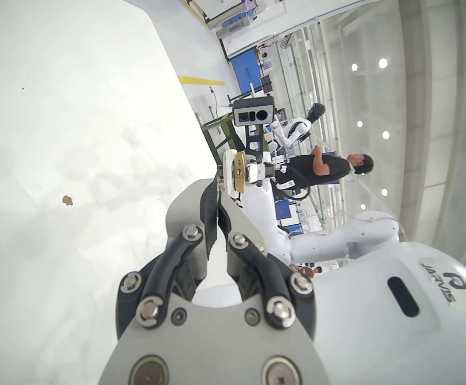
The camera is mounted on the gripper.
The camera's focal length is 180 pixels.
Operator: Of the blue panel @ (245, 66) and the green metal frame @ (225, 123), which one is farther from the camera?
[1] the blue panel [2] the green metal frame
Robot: [1] the blue panel
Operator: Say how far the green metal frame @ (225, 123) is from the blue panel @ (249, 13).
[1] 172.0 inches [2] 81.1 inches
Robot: [1] 172.0 inches
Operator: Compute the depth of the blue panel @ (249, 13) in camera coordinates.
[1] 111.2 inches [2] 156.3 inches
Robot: [2] 156.3 inches
